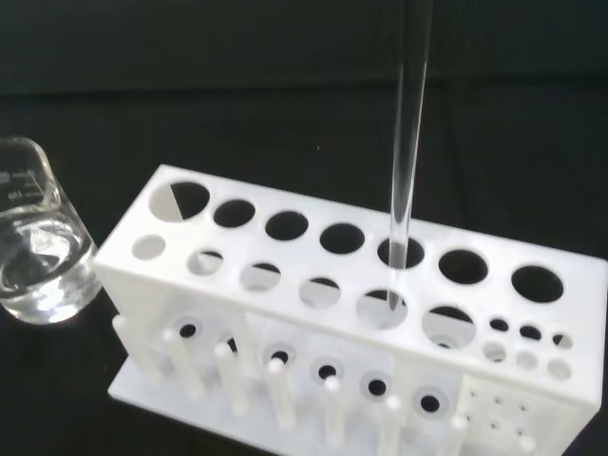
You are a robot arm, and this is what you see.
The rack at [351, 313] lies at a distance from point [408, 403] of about 6.1 cm.
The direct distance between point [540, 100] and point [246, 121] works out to 23.4 cm.
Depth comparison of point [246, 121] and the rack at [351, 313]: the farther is point [246, 121].
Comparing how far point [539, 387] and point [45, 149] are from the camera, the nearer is point [539, 387].
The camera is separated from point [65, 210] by 32.2 cm.
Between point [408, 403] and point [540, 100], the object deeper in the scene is point [540, 100].
